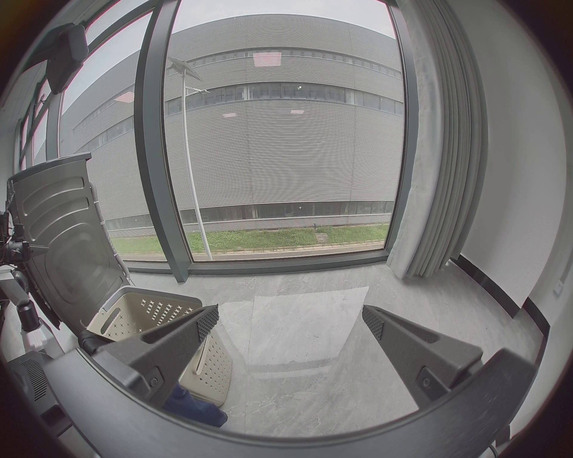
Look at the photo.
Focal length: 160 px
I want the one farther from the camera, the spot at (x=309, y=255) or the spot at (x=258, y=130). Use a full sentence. Checking the spot at (x=309, y=255) against the spot at (x=258, y=130), the farther from the camera turns out to be the spot at (x=309, y=255).
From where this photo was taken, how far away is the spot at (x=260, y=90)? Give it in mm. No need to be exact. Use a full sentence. The camera is separated from the spot at (x=260, y=90) by 604 millimetres.
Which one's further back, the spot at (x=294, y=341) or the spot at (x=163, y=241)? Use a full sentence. Of the spot at (x=294, y=341) and the spot at (x=163, y=241), the more remote from the camera is the spot at (x=163, y=241).
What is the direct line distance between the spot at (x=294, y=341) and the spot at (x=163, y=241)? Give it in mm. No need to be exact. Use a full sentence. The real-world distance between the spot at (x=294, y=341) and the spot at (x=163, y=241) is approximately 840 millimetres.
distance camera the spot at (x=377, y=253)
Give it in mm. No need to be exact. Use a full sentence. The distance from the camera to the spot at (x=377, y=253) comes out to 1045 millimetres.
